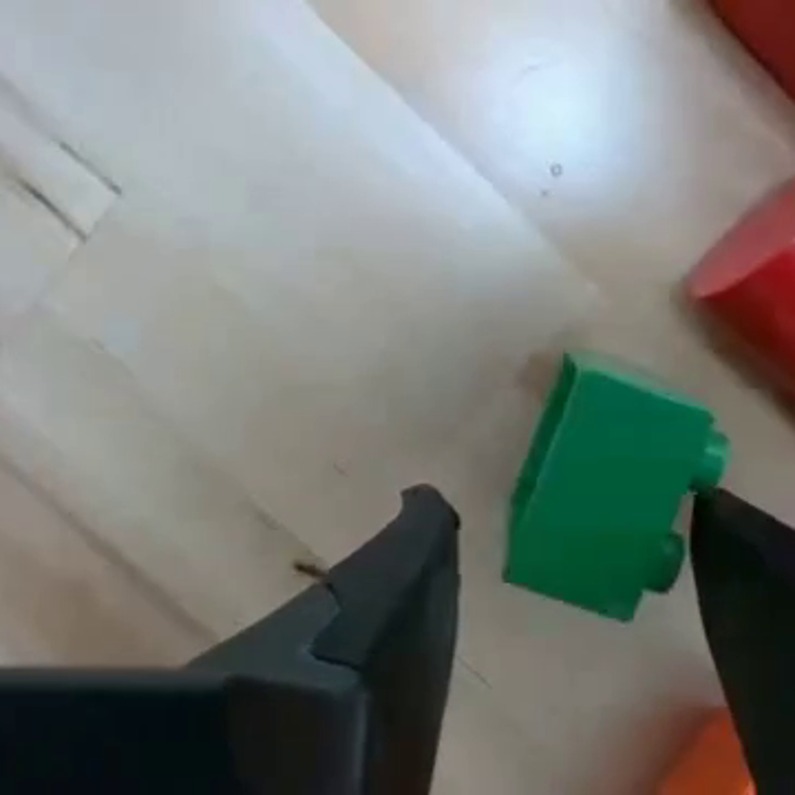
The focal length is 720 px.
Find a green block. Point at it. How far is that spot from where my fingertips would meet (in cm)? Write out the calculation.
Where the fingertips would meet: at (572, 527), depth ≈ 10.9 cm
Green block: at (628, 442), depth ≈ 9.4 cm
Ahead = object depth - fingertip depth = 9.4 - 10.9 = -1.5 cm
Right of the fingertips ≈ 0.6 cm
Down from the fingertips ≈ -1.4 cm
Total distance = sqrt(ahead^2 + right^2 + down^2) = sqrt((-1.5)^2 + 0.6^2 + (-1.4)^2) = 2.1 cm
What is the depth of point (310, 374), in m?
0.126
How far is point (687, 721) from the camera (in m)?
0.134
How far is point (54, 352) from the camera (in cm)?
12.7
